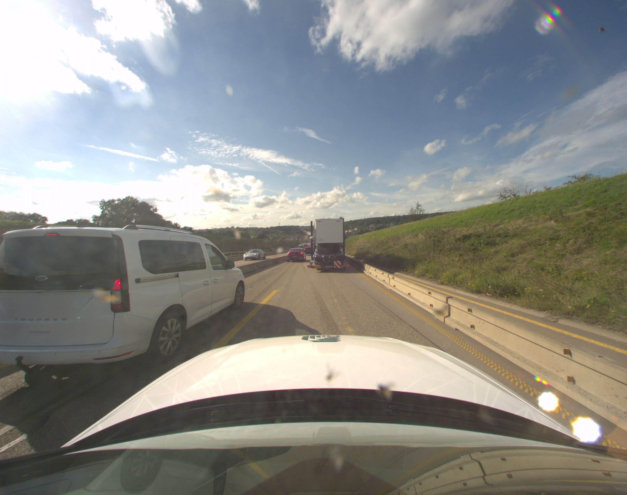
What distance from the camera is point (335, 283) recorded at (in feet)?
32.3

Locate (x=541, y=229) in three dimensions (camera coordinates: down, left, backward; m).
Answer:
(-0.96, -12.81, -13.44)

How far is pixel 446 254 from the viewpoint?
1587 centimetres

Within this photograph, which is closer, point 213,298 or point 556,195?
point 213,298

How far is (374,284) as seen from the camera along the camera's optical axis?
9277 millimetres

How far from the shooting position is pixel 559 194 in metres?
17.3

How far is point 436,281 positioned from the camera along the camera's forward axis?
9.05 m

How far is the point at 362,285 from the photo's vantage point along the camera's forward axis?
30.3 ft

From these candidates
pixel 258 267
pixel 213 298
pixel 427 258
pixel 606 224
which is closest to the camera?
pixel 213 298

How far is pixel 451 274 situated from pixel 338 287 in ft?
13.7

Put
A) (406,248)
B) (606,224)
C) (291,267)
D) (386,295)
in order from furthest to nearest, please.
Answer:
1. (406,248)
2. (291,267)
3. (606,224)
4. (386,295)

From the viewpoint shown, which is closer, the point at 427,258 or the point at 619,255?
the point at 619,255

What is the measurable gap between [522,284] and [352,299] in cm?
452

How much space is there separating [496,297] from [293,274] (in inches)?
360

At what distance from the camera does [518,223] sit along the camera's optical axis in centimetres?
1638

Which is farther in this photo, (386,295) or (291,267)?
(291,267)

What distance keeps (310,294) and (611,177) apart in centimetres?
2159

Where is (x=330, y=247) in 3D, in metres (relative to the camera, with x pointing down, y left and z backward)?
(0.08, -0.78, -15.00)

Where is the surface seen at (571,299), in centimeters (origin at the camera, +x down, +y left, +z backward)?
(109, -525, -486)

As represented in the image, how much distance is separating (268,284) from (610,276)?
10.6 metres

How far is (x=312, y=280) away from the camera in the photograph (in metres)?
11.0

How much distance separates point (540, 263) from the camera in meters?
9.01

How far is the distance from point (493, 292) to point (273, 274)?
10160mm
